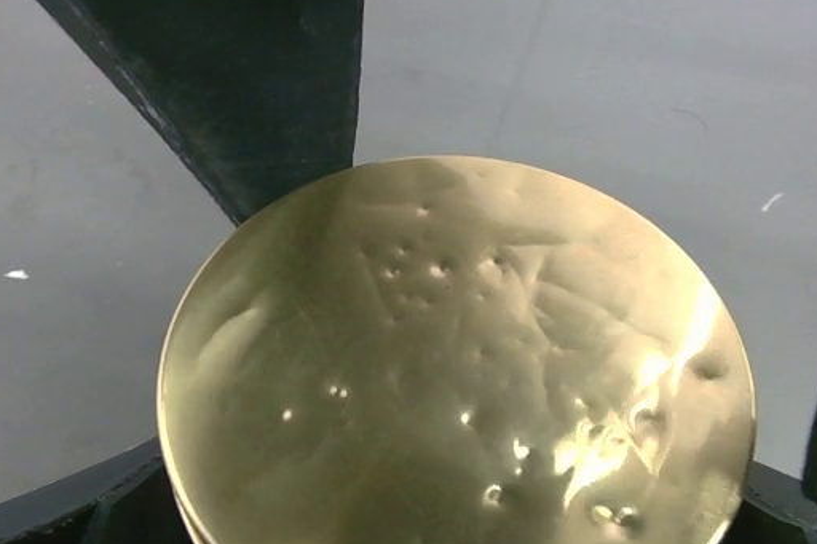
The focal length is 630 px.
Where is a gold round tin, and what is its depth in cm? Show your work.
Location: (457, 390)
Edge pixels: (160, 425), (753, 425)
Span in the image = 753 − 160 = 593 px
Actual span ≈ 7.7 cm
Distance from the camera = focal length × actual span ÷ span in the image = 630 × 7.7 ÷ 593 = 8.2 cm
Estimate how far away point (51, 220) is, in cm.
18.9
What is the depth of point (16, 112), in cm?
21.4
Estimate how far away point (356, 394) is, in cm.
8.2
